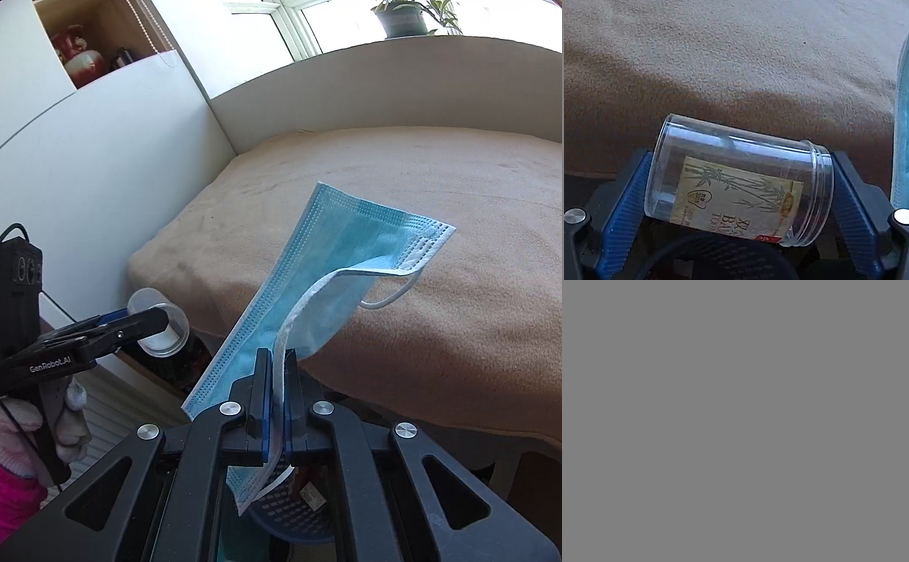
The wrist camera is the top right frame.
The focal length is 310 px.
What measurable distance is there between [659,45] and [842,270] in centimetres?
56.0

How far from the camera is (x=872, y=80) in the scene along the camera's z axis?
0.233 meters

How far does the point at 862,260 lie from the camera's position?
76 mm

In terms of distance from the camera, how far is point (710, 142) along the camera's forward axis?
0.349ft

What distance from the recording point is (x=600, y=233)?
72 mm

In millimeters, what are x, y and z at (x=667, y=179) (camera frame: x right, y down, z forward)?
(-23, 14, 102)

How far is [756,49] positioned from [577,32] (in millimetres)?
122

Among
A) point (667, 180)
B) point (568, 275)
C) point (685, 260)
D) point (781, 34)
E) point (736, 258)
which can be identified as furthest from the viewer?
point (685, 260)

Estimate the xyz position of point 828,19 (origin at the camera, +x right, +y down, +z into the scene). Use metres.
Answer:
(0.087, -0.110, 0.264)

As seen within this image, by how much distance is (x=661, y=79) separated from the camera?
0.172 metres

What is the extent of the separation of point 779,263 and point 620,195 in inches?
15.43

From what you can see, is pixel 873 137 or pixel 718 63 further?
pixel 873 137

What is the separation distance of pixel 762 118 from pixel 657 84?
0.066 metres

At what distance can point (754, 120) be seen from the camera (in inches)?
7.37

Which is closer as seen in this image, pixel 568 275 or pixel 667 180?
pixel 568 275

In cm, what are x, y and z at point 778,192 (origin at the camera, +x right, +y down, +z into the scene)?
(1.4, 1.8, 10.3)

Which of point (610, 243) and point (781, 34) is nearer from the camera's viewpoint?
point (610, 243)

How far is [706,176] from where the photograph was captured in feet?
0.333

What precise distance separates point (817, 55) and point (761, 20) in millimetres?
52

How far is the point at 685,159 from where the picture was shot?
0.102 m

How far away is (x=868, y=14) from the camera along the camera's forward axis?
309mm

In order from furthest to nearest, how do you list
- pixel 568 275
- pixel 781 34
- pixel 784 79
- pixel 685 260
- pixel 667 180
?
pixel 685 260
pixel 781 34
pixel 784 79
pixel 667 180
pixel 568 275

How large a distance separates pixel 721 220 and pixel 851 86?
0.539 feet
